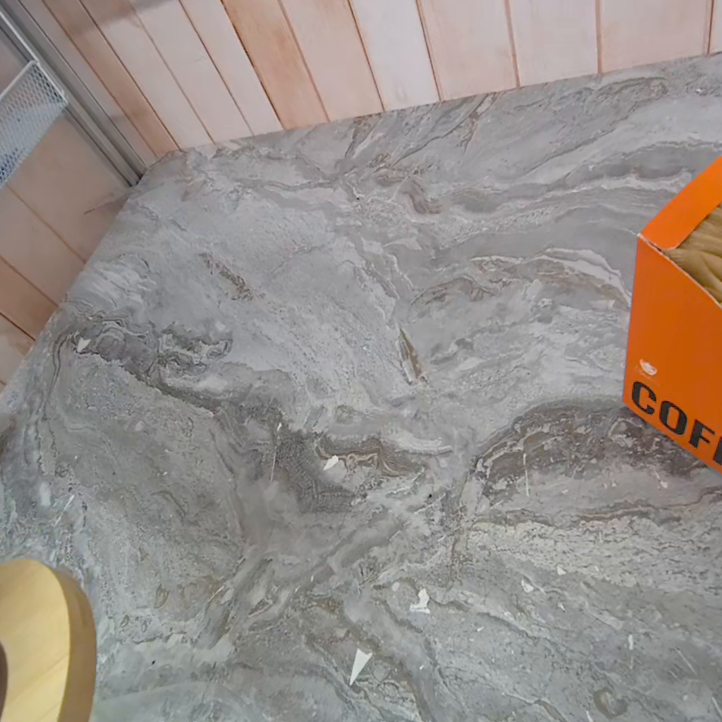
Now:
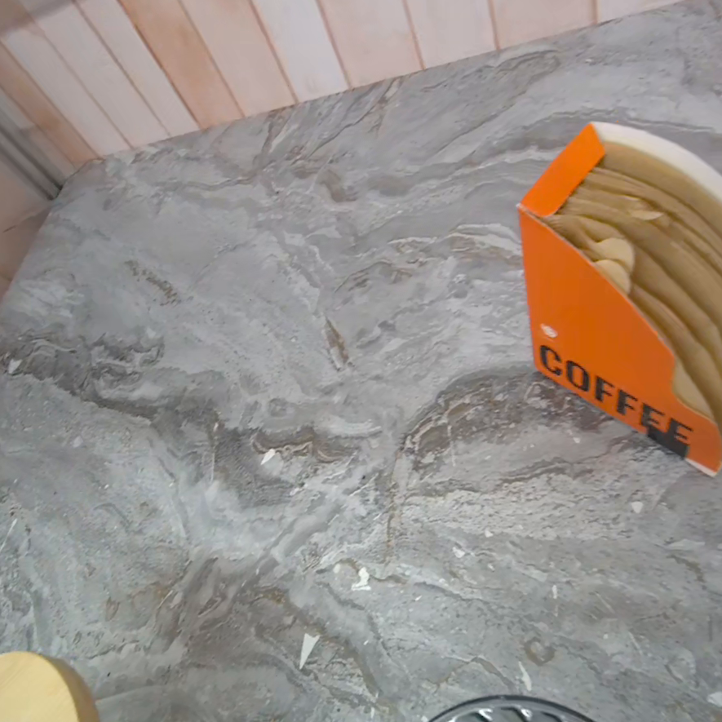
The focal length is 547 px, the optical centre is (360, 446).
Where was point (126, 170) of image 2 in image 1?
[206, 164]
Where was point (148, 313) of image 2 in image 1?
[219, 307]
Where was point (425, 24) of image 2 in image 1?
[527, 41]
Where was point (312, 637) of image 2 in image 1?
[364, 654]
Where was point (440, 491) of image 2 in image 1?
[511, 520]
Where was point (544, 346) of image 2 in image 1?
[639, 382]
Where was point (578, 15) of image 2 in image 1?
[690, 44]
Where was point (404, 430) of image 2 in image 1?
[476, 452]
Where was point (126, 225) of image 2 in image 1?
[203, 218]
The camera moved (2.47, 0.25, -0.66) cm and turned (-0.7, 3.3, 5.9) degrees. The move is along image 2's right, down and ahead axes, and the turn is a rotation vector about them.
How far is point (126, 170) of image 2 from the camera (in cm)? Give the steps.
Same point in image 1: (206, 164)
Lens distortion: small, but non-square pixels can throw off triangulation
Depth ≈ 68.4 cm
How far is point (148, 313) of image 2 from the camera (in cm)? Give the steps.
Same point in image 1: (219, 307)
Lens distortion: small, but non-square pixels can throw off triangulation
Depth ≈ 53.5 cm
